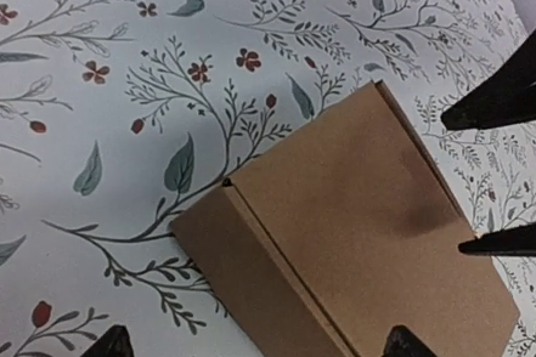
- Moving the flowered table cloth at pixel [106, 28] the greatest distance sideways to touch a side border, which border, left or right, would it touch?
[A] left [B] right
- B
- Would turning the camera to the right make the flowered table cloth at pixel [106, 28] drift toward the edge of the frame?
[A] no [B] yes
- B
